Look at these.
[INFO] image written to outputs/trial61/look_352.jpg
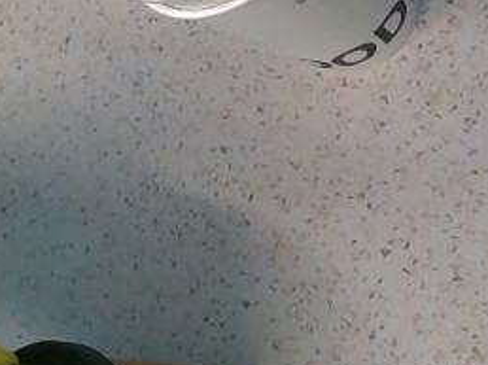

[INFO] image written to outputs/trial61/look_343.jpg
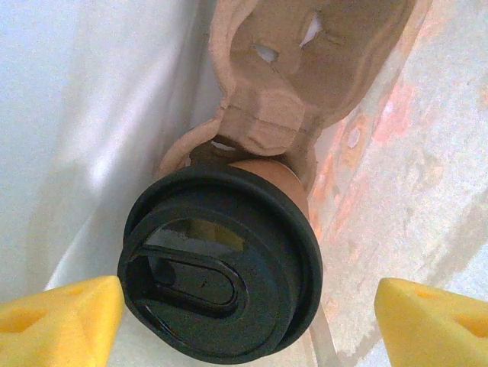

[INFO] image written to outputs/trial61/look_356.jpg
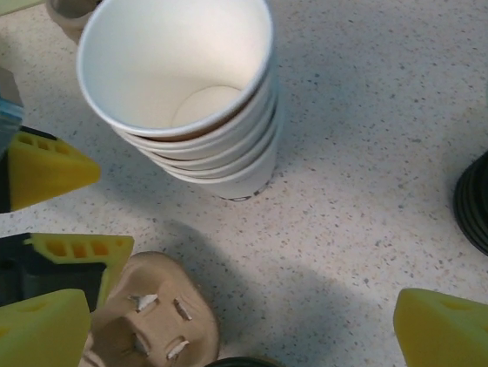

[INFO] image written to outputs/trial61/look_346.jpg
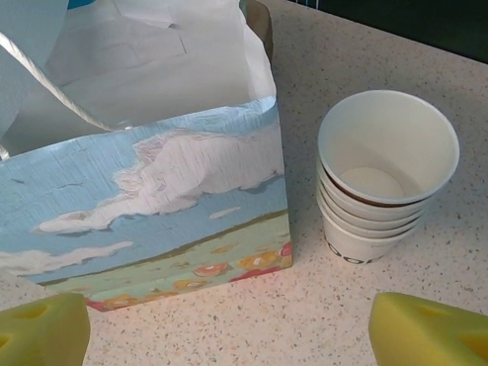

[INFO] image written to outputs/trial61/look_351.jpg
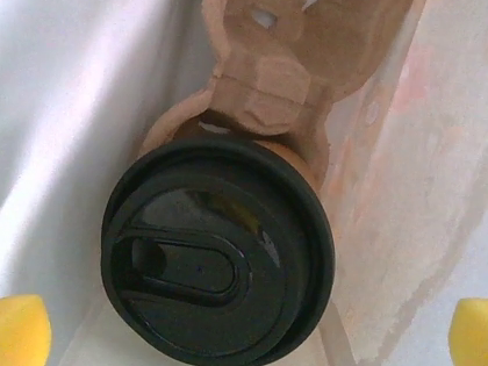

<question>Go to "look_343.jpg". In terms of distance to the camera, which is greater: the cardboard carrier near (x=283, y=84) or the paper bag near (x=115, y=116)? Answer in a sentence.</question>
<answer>The paper bag is further away.</answer>
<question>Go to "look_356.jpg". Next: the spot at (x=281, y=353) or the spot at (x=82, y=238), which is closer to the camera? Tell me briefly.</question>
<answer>Should be the spot at (x=82, y=238).</answer>
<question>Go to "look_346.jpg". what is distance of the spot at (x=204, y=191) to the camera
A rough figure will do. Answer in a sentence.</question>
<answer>It's 22 cm away.</answer>
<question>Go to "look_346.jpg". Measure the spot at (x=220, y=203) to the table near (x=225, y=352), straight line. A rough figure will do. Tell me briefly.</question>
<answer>Approximately 20 cm.</answer>
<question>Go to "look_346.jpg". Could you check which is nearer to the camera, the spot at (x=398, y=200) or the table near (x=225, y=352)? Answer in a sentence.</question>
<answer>That's the spot at (x=398, y=200).</answer>
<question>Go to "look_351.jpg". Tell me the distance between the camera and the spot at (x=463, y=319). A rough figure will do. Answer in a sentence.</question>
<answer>That's 9 cm.</answer>
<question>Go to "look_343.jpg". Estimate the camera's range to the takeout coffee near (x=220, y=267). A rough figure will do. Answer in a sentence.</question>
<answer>Its depth is about 11 cm.</answer>
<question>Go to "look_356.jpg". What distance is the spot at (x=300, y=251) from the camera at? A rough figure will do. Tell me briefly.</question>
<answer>Roughly 29 cm from the viewpoint.</answer>
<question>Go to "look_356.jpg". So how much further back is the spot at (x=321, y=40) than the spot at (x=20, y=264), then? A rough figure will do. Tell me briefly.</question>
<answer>19 cm behind.</answer>
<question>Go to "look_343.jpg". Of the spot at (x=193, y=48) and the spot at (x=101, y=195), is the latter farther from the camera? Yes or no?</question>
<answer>yes</answer>
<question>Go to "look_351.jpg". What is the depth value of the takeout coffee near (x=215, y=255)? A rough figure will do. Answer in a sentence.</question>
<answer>It's 16 cm away.</answer>
